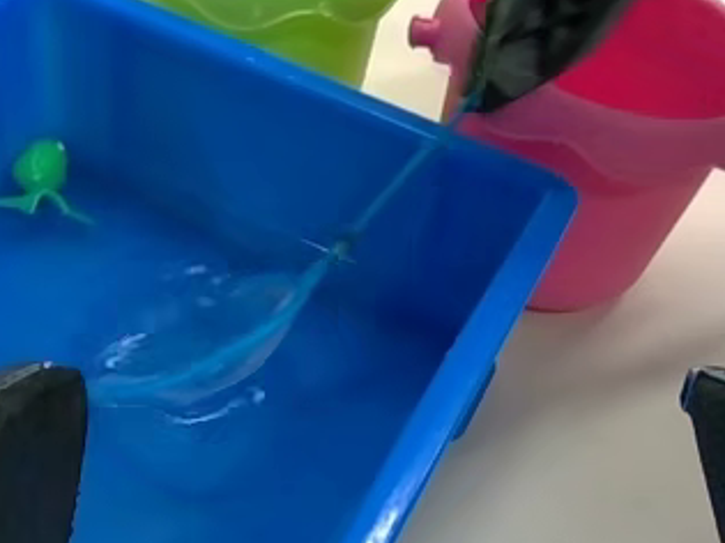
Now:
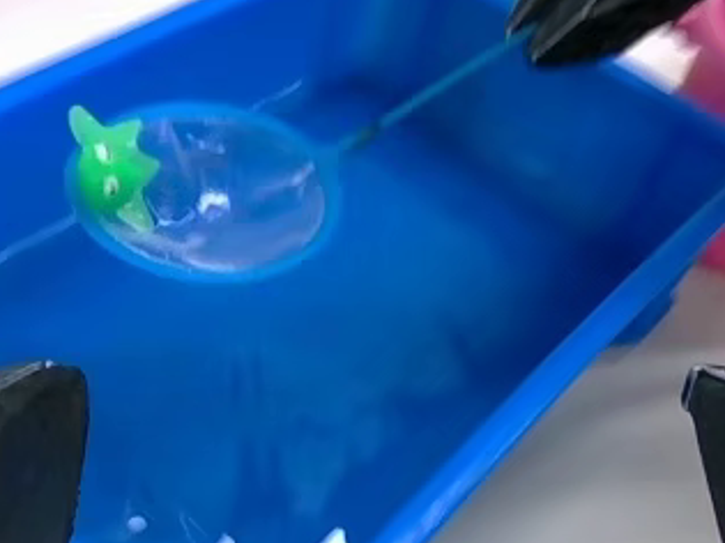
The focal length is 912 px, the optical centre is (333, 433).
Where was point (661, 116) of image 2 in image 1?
[432, 158]
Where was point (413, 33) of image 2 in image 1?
[105, 93]
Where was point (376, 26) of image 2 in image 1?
[58, 91]
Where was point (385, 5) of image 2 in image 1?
[63, 63]
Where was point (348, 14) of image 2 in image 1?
[17, 82]
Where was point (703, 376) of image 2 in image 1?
on the gripper
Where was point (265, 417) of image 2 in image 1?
out of view
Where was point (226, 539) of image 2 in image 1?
out of view
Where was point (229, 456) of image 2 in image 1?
out of view
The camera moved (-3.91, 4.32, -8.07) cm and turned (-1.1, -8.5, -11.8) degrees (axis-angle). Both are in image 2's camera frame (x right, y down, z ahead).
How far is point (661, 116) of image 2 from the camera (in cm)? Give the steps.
Match in image 1: (432, 158)
Lens distortion: small
With the camera's turn undone = (432, 158) rotated by (1.1, 8.5, 11.8) degrees = (631, 171)
Parallax in y = 171 − 116 = 55 px
Pixels from centre = 171 − 433 = -262 px
Depth = (focal length × move down − pixels from centre × move ahead) / parallax = (912 × 4.32 − (-262) × (-8.07)) / 55 = (3939.84 − 2114.34) / 55 = 1825.5 / 55 = 33.2 cm
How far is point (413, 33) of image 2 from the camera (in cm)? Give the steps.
Match in image 1: (105, 93)
Lens distortion: small
With the camera's turn undone = (105, 93) rotated by (1.1, 8.5, 11.8) degrees = (317, 55)
Parallax in x = 317 − 413 = -96 px
Pixels from centre = 317 − 333 = -16 px
Depth = (focal length × move right − pixels from centre × move ahead) / parallax = (912 × (-3.91) − (-16) × (-8.07)) / (-96) = (-3565.92 − 129.12) / (-96) = -3695.04 / (-96) = 38.5 cm
